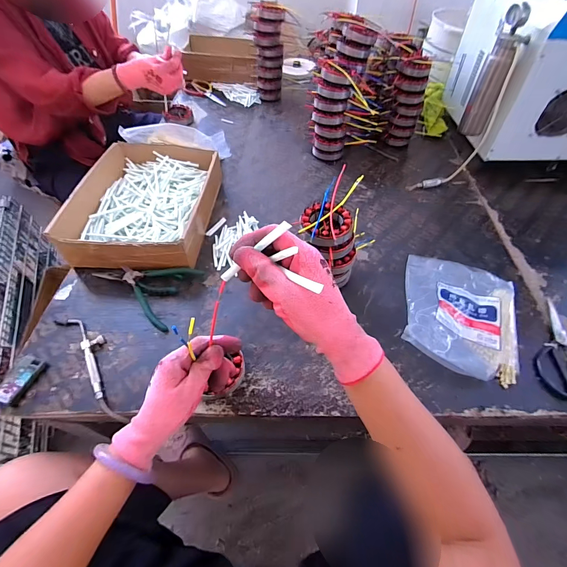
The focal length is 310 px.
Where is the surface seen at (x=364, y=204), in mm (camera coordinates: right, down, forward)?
(202, -196, 751)

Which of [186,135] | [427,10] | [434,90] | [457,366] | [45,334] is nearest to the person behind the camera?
[457,366]

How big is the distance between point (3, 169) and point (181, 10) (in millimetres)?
924

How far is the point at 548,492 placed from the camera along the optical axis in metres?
0.84

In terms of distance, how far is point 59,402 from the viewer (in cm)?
49.2

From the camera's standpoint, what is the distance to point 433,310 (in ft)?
1.72

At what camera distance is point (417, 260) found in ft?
2.11

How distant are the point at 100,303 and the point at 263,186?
44.7 centimetres

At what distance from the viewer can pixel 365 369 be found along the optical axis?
0.836 feet

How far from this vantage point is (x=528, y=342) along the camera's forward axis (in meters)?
0.52

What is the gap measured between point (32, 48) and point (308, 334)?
966mm

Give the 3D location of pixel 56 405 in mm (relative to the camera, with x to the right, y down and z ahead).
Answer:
(-327, 176, 490)

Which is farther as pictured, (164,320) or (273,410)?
(164,320)

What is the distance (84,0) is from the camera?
2.757 feet

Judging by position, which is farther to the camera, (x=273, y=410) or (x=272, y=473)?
(x=272, y=473)

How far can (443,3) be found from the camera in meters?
1.14

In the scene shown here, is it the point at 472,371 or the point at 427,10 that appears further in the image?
the point at 427,10

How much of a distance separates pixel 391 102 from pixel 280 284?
809mm

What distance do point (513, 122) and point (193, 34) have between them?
1.17 m

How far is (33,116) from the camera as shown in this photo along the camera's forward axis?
88.1 cm

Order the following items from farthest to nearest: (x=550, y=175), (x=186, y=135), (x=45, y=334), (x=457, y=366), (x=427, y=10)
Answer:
(x=427, y=10) > (x=550, y=175) > (x=186, y=135) > (x=45, y=334) > (x=457, y=366)

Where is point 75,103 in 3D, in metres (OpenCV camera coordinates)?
(-0.489, -0.429, 0.763)

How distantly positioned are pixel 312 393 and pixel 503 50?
0.81 meters
